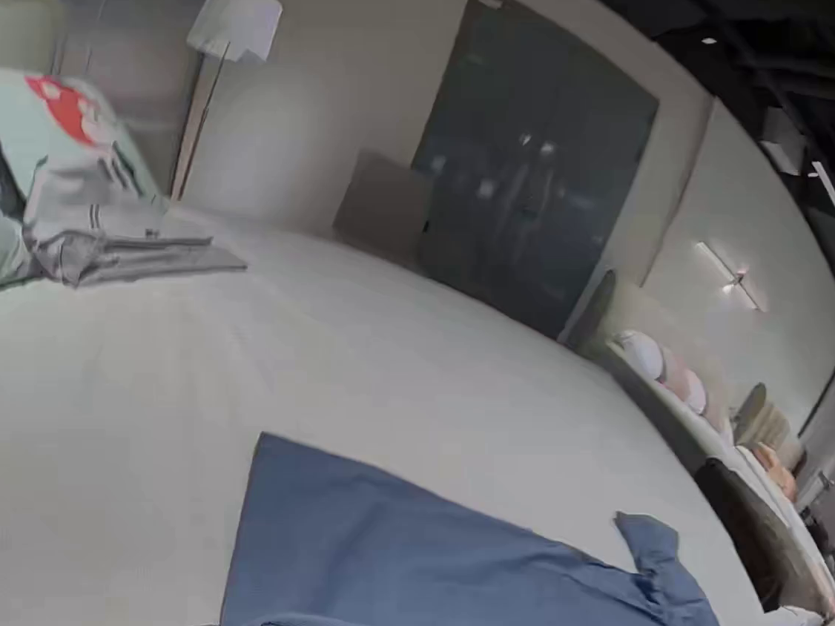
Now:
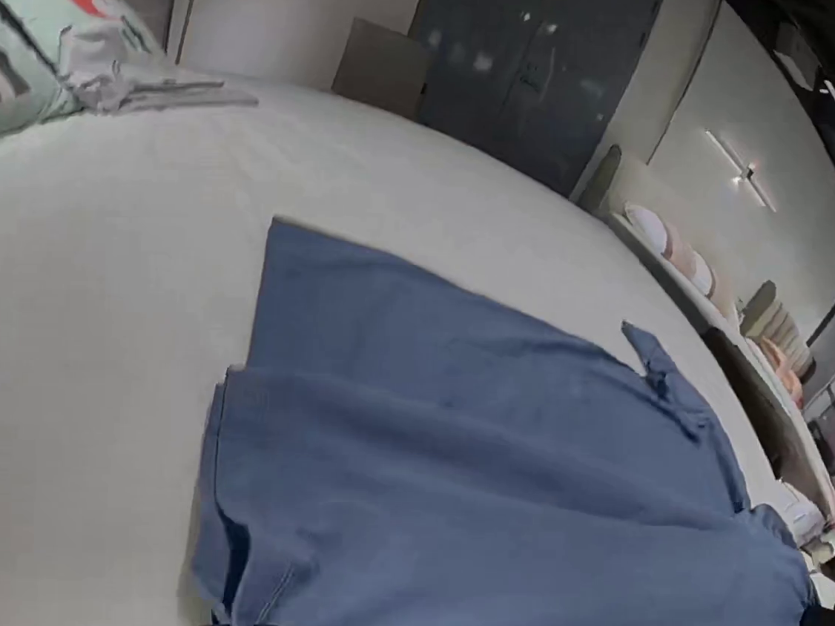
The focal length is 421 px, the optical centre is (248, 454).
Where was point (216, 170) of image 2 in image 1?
[165, 425]
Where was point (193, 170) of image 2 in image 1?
[134, 428]
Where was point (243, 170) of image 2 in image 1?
[200, 424]
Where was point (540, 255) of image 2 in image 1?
[555, 488]
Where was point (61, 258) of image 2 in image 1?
out of view
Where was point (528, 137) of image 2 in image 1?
[525, 269]
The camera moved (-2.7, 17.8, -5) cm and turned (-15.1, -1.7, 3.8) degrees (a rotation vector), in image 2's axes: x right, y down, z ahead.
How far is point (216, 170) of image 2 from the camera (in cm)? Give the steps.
In image 1: (165, 425)
Lens distortion: too large to triangulate
Depth: about 35.2 cm
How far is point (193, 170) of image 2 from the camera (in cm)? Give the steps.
In image 1: (134, 428)
Lens distortion: too large to triangulate
Depth: about 34.2 cm
